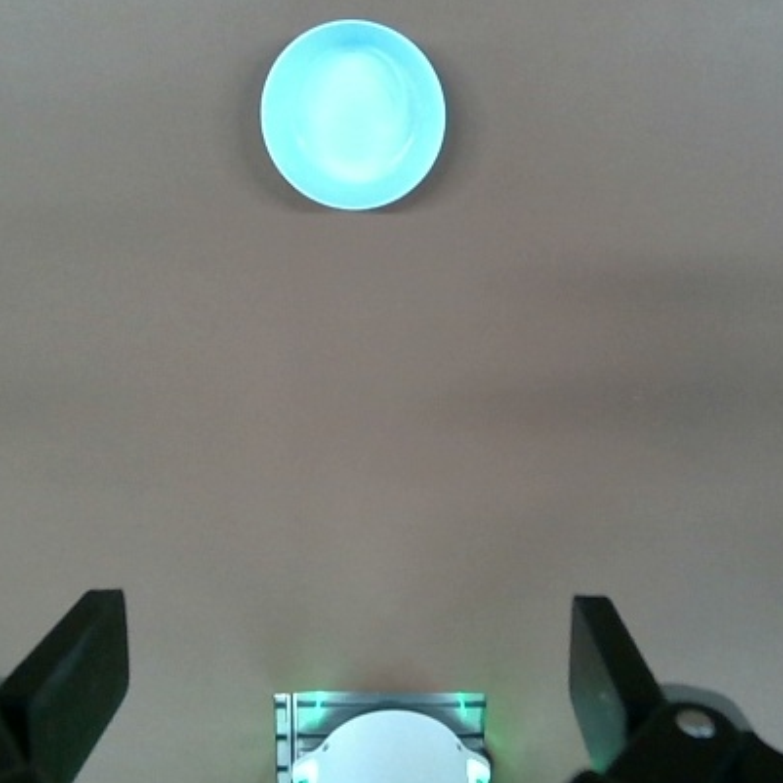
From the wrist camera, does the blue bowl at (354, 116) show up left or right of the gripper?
Left.
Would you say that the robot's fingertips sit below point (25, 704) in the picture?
No.
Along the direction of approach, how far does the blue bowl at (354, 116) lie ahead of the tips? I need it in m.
0.391 meters.
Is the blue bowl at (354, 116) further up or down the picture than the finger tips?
Up.
